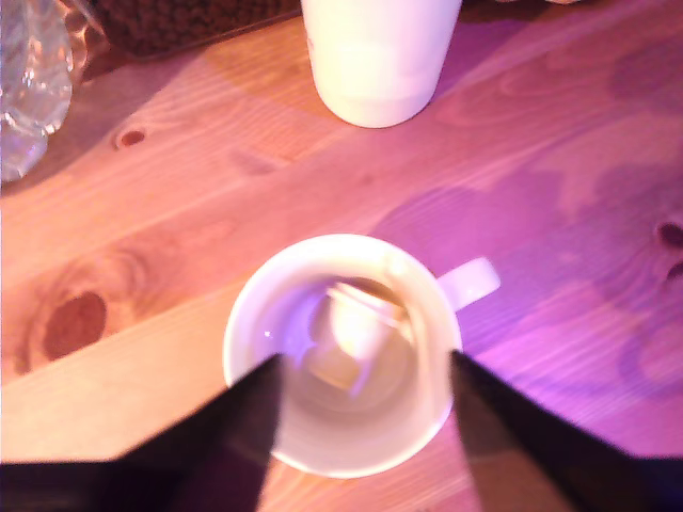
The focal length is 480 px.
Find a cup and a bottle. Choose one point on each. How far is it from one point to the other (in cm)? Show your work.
Cup: pixel (335, 434), depth: about 18.2 cm
Bottle: pixel (36, 58), depth: about 23.3 cm
Offset in the image plane: about 21.7 cm
Depth offset = 23.3 - 18.2 = 5.1 cm
Distance = sqrt(offset in the image plane^2 + depth offset^2) = sqrt(21.7^2 + 5.1^2) = 22.3 cm
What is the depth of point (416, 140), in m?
0.26
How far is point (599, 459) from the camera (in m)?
0.08
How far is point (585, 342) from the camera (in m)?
0.24
